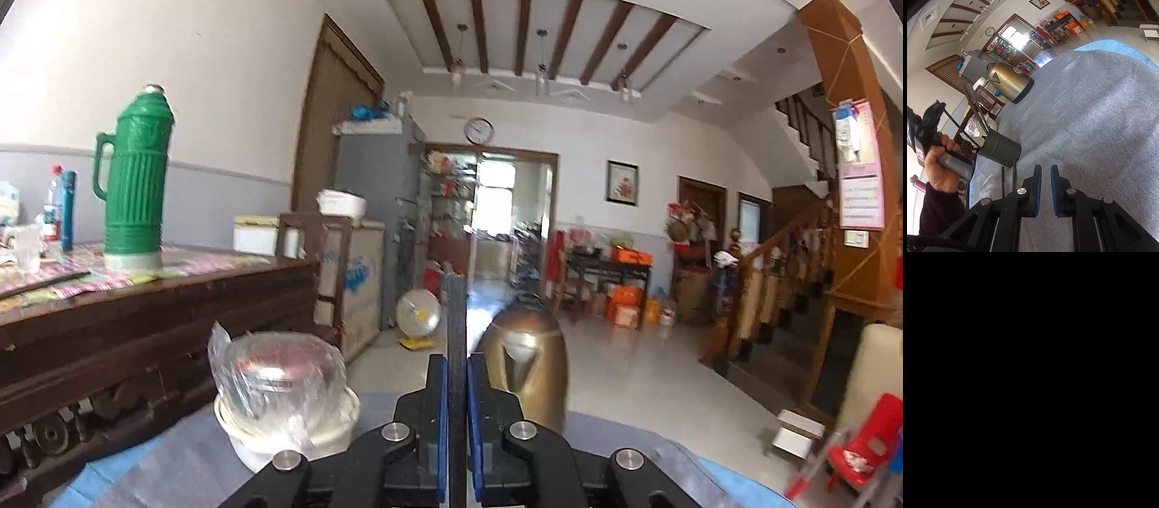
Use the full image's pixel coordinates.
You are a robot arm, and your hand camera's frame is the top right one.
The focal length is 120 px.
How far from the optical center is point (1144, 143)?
0.094 m

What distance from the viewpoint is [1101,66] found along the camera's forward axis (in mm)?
219

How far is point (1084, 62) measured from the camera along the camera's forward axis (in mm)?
283

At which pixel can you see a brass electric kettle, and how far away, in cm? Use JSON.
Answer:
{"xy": [1010, 81], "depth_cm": 48.4}

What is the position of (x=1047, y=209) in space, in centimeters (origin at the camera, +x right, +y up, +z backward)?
(2.0, -13.0, -15.2)

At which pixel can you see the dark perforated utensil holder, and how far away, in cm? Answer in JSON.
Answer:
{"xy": [1000, 148], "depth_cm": 26.9}

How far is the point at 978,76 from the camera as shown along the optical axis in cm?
257.3

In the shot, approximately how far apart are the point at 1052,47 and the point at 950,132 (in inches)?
158.58

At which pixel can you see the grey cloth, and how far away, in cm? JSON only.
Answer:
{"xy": [1101, 116], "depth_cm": 16.8}

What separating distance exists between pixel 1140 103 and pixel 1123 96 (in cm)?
3.5

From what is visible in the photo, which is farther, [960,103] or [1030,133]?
[960,103]

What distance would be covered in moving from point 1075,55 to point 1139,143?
0.386 m

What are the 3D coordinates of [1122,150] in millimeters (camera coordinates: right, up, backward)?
(111, -28, -116)

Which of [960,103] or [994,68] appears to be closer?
[994,68]

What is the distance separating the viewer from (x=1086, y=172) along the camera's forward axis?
14.1 cm

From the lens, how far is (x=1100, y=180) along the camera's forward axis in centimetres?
11.9

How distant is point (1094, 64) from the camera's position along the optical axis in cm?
24.4

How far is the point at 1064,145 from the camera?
19.9 centimetres

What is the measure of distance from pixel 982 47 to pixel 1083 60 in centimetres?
463.0

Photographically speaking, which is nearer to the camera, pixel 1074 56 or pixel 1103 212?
pixel 1103 212
